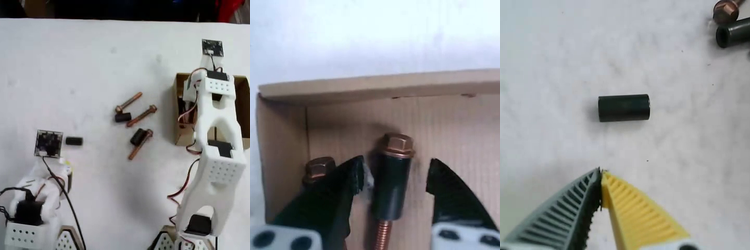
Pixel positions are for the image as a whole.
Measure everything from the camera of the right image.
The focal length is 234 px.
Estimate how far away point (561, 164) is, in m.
0.154
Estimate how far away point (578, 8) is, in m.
0.195
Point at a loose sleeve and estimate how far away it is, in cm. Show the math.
Pixel: (624, 108)
Edges: (598, 109), (649, 106)
Apparent size = √((649 - 598)² + (109 - 106)²) = 51 px
Real size ≈ 3.4 cm
Depth = focal length × real size / apparent size = 234 × 3.4 / 51 = 15.6 cm
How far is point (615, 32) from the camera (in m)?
0.188
